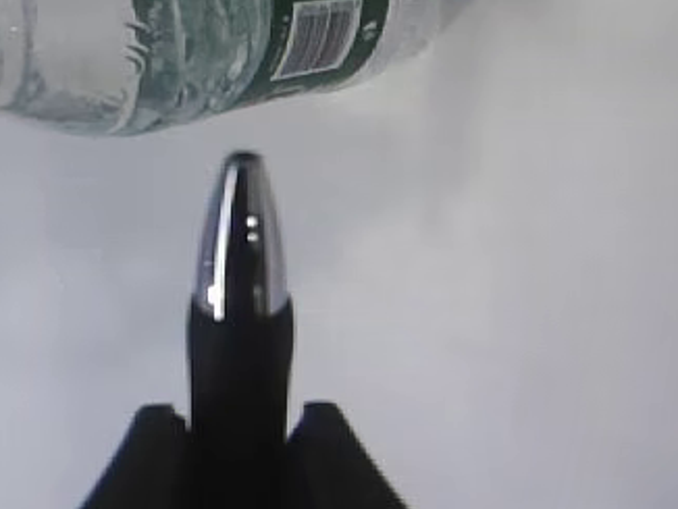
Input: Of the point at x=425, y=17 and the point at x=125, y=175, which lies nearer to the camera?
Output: the point at x=425, y=17
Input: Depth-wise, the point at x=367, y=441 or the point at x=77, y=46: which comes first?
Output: the point at x=77, y=46
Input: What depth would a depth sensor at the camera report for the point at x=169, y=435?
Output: 4.1 in
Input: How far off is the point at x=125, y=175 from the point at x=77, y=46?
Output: 8.0 in
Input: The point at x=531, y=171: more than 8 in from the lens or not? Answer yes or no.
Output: yes
